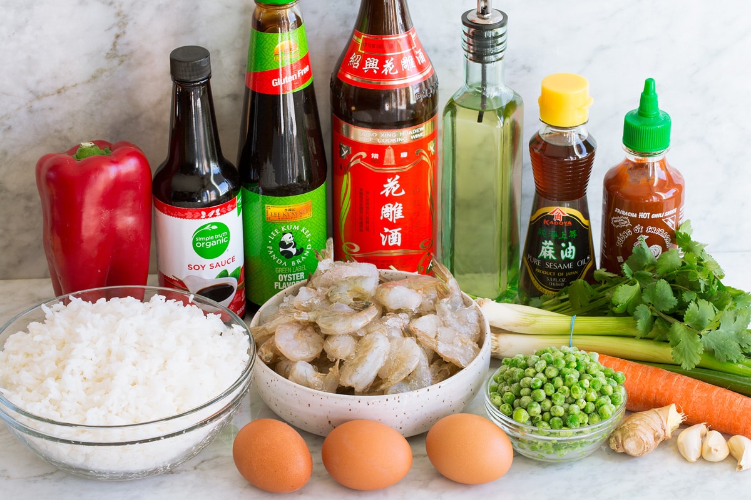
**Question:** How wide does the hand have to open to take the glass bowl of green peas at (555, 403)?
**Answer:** 9.2 centimeters

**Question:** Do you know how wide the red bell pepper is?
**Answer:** 7.8 centimeters

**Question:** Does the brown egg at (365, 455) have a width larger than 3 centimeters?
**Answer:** Yes

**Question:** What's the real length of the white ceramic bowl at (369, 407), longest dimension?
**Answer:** 14.9 centimeters

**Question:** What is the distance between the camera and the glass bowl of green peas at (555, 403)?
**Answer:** 86.1 centimeters

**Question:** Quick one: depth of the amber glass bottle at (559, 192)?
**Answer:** 98.9 centimeters

